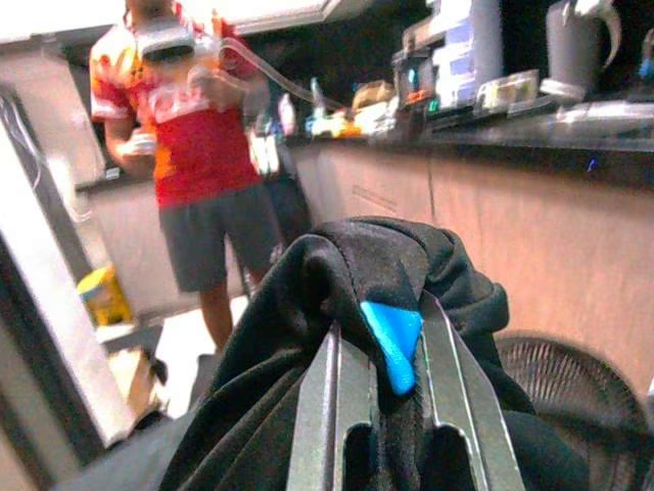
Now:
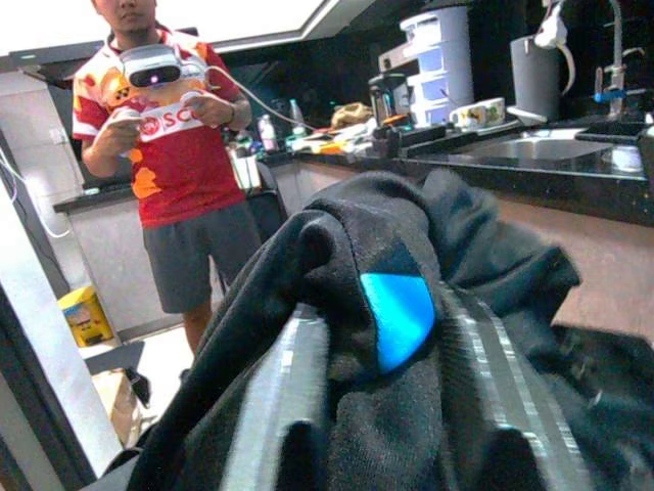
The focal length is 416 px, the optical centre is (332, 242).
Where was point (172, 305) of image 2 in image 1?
[188, 286]
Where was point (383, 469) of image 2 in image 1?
moved
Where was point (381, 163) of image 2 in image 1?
[404, 145]
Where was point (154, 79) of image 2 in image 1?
[168, 56]
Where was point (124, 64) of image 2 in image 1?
[136, 40]
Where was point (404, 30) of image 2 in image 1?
[430, 6]
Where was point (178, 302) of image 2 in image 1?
[194, 284]
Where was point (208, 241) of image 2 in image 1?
[224, 225]
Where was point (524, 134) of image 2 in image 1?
[559, 109]
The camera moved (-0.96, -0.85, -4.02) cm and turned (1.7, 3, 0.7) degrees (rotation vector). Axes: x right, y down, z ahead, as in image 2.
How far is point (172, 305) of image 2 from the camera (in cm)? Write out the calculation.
Same point in image 1: (188, 286)
Lens distortion: small
With the camera's turn undone = (188, 286) rotated by (-1.7, -3, -0.7) degrees = (163, 301)
Shift in x = 163 - 172 = -9 px, too small to triangulate
Estimated depth: about 123.4 cm
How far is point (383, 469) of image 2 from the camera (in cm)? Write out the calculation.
Same point in image 1: it moved, so can't triangulate
Estimated depth: about 7.3 cm
